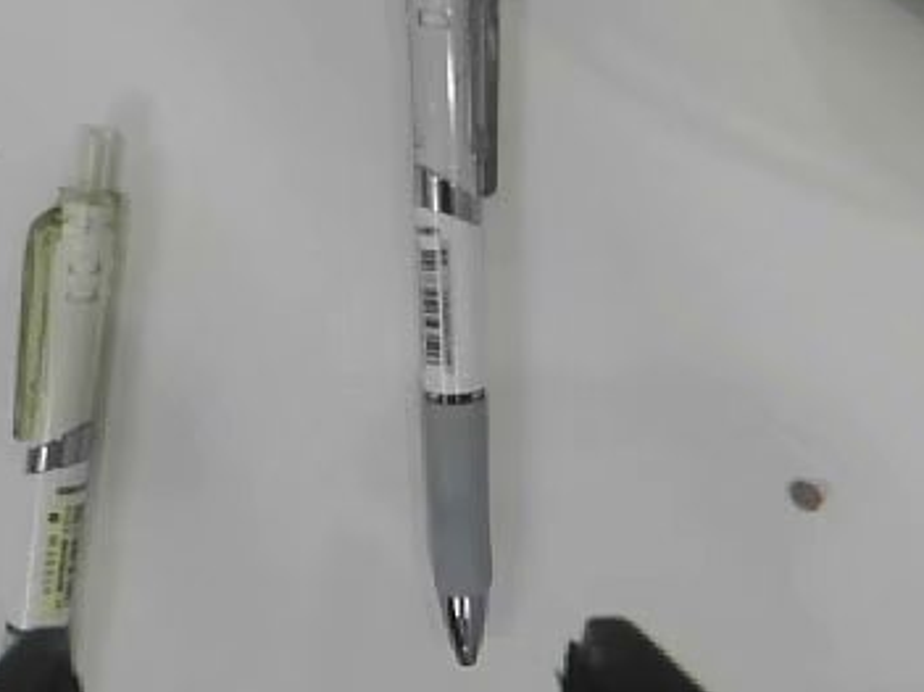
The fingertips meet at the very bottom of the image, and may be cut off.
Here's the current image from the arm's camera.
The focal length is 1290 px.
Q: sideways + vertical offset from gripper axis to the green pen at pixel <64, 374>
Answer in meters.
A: Shift 0.043 m left and 0.020 m down.
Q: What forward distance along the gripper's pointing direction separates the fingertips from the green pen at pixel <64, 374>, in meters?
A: Around 0.114 m forward.
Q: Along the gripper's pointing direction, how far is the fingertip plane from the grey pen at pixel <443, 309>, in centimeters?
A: Around 11.4 cm to go.
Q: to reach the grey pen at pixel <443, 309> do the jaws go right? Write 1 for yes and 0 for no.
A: 1
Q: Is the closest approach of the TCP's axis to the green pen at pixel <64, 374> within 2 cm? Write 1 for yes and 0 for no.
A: 0
